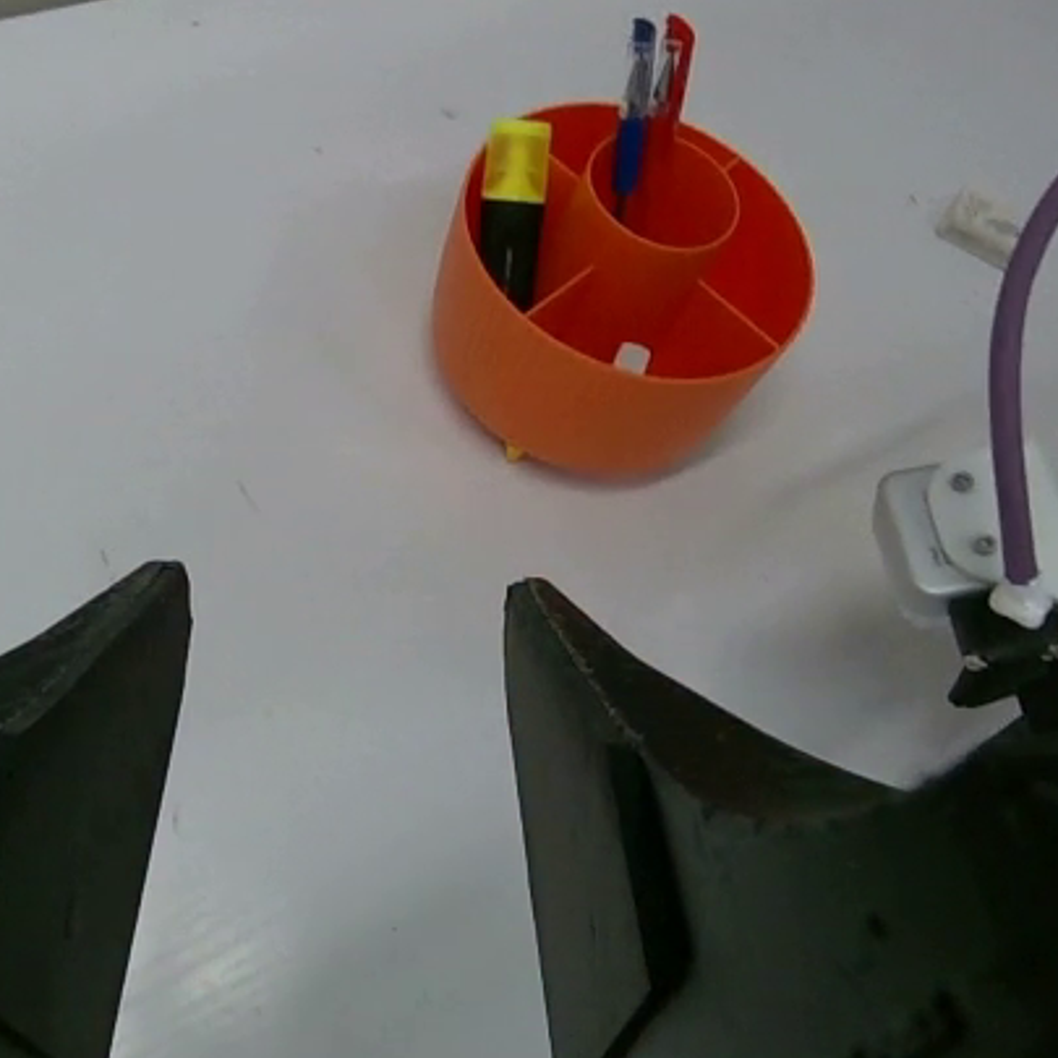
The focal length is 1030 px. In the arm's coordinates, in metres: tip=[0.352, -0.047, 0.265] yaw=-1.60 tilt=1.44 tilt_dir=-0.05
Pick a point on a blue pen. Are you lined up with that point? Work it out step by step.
Blue pen: at (638, 77)
Spot straight below the gripper: (262, 893)
Error right in the picture ≈ 0.116 m
Error up in the picture ≈ 0.270 m
Picture right, in the arm's axes = (cos(yaw), sin(yaw)) = (cos(-1.60), sin(-1.60)) = (-0.029, -1.000)
Picture up, in the arm's axes = (-sin(yaw), cos(yaw)) = (1.000, -0.029)
Move = error right * picture right + error up * picture up = 0.116 * (-0.029, -1.000) + 0.270 * (1.000, -0.029) = (0.267, -0.124) m
New position = tip + move = (0.352, -0.047) + (0.267, -0.124) = (0.619, -0.171) m
Length of the move = sqrt(0.267^2 + (-0.124)^2) = 0.294 m
Lined up (within 0.02 m)? 0.294 >= 0.02, so no
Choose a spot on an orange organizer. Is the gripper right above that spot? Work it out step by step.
Orange organizer: at (698, 283)
Spot straight below the gripper: (262, 893)
Error right in the picture ≈ 0.152 m
Error up in the picture ≈ 0.216 m
Picture right, in the arm's axes = (cos(yaw), sin(yaw)) = (cos(-1.60), sin(-1.60)) = (-0.029, -1.000)
Picture up, in the arm's axes = (-sin(yaw), cos(yaw)) = (1.000, -0.029)
Move = error right * picture right + error up * picture up = 0.152 * (-0.029, -1.000) + 0.216 * (1.000, -0.029) = (0.212, -0.158) m
New position = tip + move = (0.352, -0.047) + (0.212, -0.158) = (0.564, -0.205) m
Length of the move = sqrt(0.212^2 + (-0.158)^2) = 0.264 m
Lined up (within 0.02 m)? 0.264 >= 0.02, so no
